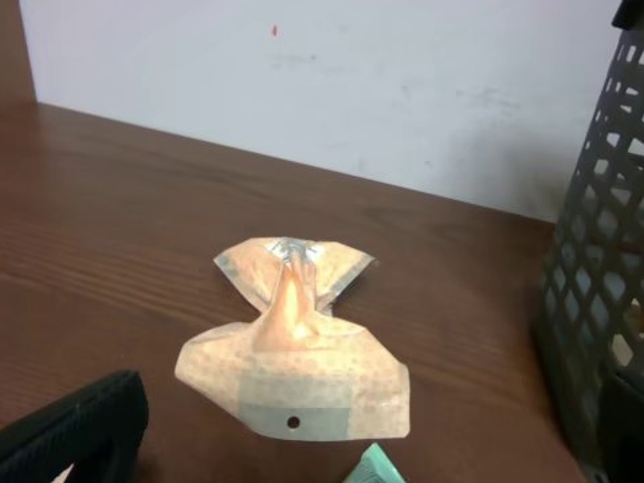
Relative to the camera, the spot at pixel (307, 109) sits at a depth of 0.586 metres.
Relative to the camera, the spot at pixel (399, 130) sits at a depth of 0.573 metres.
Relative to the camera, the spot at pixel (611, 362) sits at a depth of 0.236 metres.
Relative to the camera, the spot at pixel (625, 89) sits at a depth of 0.265 metres.
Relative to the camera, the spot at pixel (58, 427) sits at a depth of 0.069 metres.
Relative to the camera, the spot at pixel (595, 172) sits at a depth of 0.300 metres.
